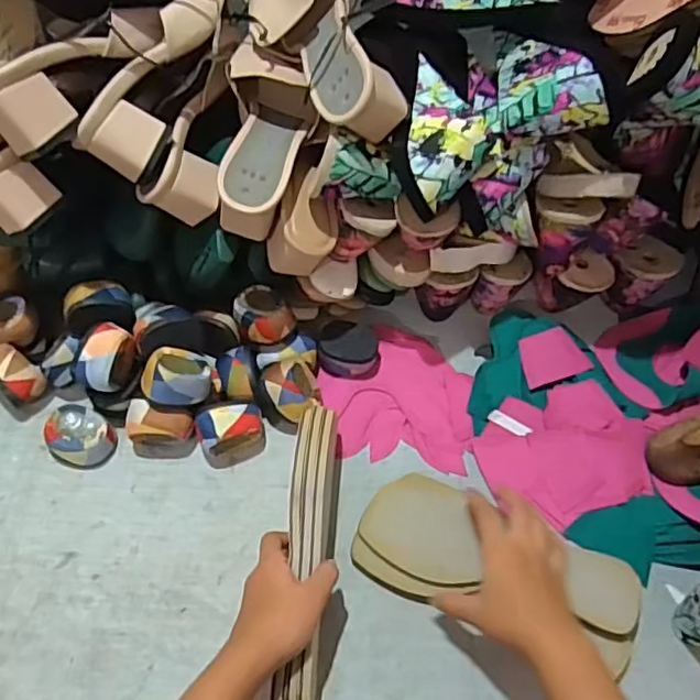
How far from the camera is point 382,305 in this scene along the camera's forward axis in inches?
27.48

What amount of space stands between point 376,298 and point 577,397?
23.2cm

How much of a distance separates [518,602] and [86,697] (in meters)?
0.346

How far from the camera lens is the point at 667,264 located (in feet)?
2.214

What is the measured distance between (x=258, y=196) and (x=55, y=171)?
221mm

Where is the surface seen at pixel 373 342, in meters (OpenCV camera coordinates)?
(0.025, -0.007, 0.653)

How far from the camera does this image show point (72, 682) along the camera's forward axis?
1.644 feet

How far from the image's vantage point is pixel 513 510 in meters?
0.525

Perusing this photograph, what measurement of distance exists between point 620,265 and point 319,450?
0.394 metres

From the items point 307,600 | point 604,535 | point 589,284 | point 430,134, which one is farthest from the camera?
point 589,284

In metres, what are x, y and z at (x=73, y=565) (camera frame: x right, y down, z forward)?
(-0.243, 0.189, 0.552)

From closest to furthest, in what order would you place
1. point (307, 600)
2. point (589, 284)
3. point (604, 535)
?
point (307, 600), point (604, 535), point (589, 284)

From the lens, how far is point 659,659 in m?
0.534

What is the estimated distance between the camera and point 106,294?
1.987 ft

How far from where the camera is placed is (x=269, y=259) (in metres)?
0.598

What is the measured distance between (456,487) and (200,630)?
0.862ft

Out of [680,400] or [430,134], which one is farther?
[680,400]

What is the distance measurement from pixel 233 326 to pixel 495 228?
0.908 ft

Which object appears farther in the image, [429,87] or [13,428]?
[13,428]

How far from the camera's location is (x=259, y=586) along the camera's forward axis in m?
0.477

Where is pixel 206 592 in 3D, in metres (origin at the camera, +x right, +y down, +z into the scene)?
(-0.124, 0.210, 0.544)

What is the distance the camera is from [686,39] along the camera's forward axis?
43.3cm

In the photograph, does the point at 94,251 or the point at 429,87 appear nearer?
the point at 429,87
